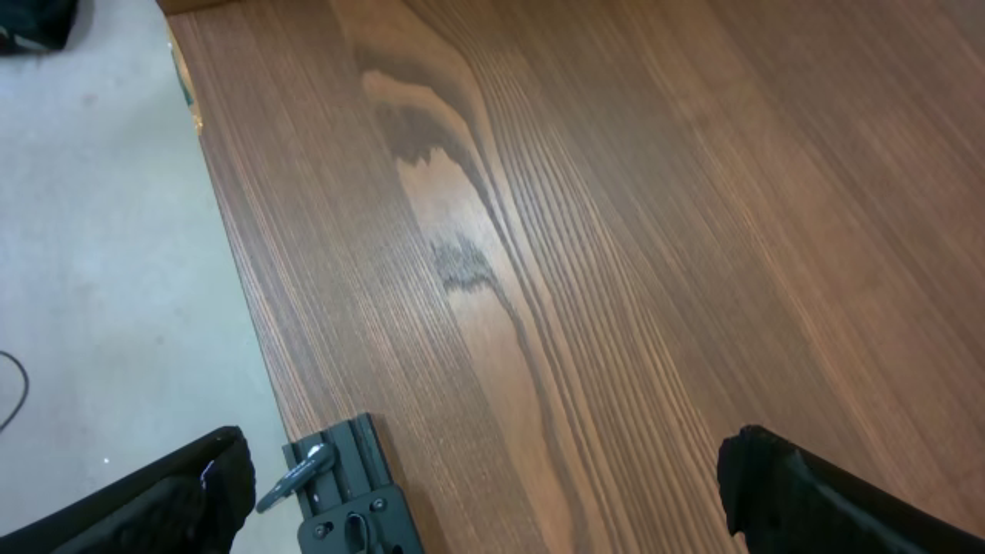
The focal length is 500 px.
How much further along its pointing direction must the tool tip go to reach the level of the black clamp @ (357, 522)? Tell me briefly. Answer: Along the tool axis, the black clamp @ (357, 522) sits beyond the tool tip by 14.7 centimetres.
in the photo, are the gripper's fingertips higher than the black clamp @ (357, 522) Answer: Yes.
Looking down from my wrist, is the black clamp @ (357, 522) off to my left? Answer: yes
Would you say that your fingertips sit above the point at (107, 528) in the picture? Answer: Yes.
